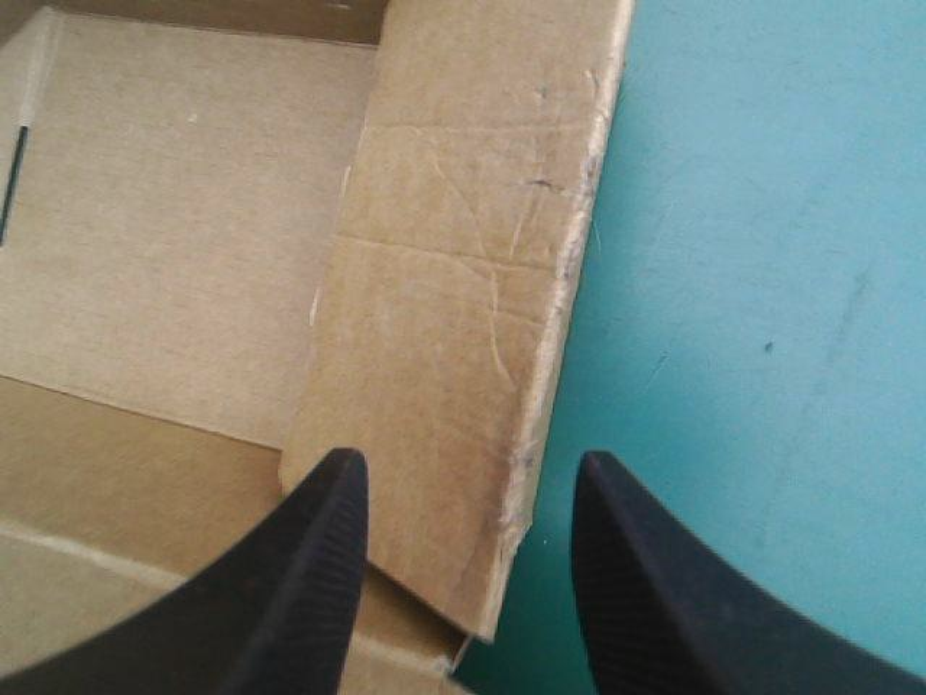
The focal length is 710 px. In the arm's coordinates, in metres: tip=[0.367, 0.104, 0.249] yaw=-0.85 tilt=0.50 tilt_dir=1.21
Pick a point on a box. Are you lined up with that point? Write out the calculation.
Box: at (297, 220)
Spot straight below the gripper: (521, 460)
Gap right in the picture ≈ -0.117 m
Gap up in the picture ≈ 0.084 m
Picture right, in the arm's axes = (cos(yaw), sin(yaw)) = (cos(-0.85), sin(-0.85)) = (0.660, -0.751)
Picture up, in the arm's axes = (-sin(yaw), cos(yaw)) = (0.751, 0.660)
Move = gap right × picture right + gap up × picture up = -0.117 × (0.660, -0.751) + 0.084 × (0.751, 0.660) = (-0.014, 0.143) m
Goal = tip + move = (0.367, 0.104) + (-0.014, 0.143) = (0.353, 0.247) m
Length of the move = √((-0.014)² + 0.143²) = 0.144 m
Lined up (within 0.02 m)? 0.144 ≥ 0.02, so no
